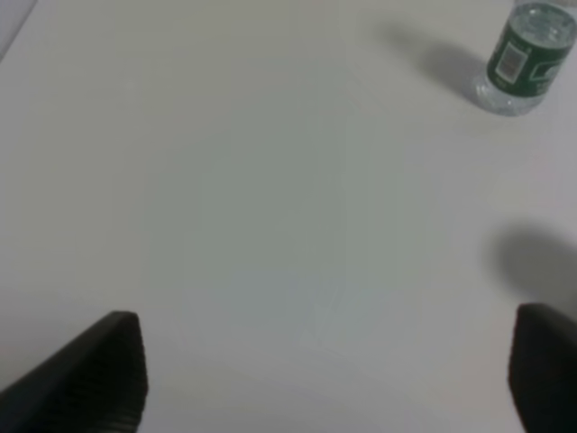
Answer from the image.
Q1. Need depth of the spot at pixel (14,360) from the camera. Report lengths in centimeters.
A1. It's about 31.0 centimeters away.

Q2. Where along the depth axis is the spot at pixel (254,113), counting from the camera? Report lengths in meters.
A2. About 0.456 meters.

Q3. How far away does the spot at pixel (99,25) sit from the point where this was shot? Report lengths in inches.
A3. 20.4 inches.

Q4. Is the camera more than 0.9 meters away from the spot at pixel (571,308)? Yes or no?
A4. no

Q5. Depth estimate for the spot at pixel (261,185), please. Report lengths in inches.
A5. That's 16.0 inches.

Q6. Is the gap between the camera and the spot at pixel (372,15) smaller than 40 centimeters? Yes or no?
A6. no

